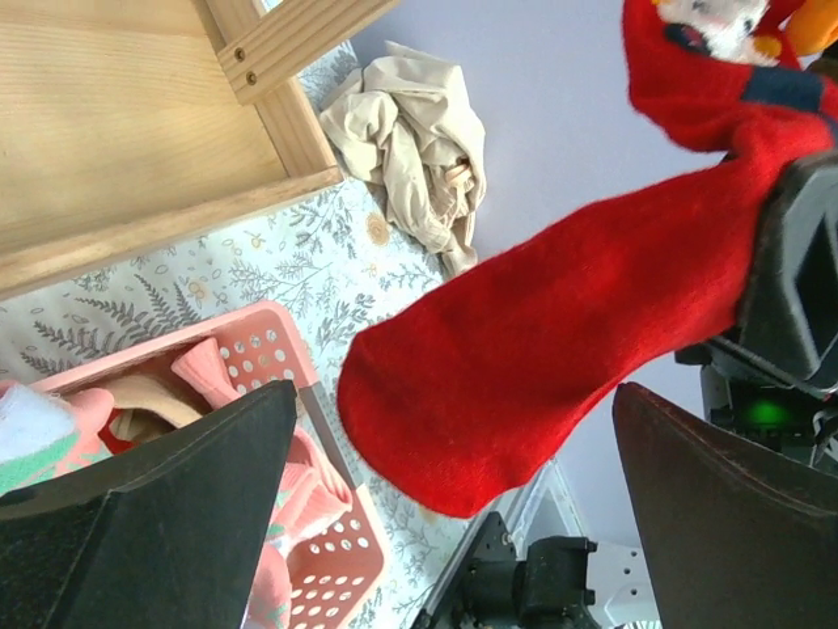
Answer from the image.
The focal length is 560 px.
**Question:** If the image were mirrored left-to-right, which side would the red sock seen at 478,374 be on relative to the orange clip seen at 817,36, right or left?
**Answer:** right

**Question:** If a zoomed-in crop is centered on the red sock seen at 478,374 and I want it on the orange clip instead, which way do I slide the crop, right or left?
**Answer:** right

**Question:** If y counts upward from the bottom of the image, does min(y of the orange clip, y of the red sock seen at 478,374) equal the y of the orange clip?
**Answer:** no

**Question:** Reading the image from its top edge downward, does the orange clip come after the red sock seen at 478,374?
**Answer:** no

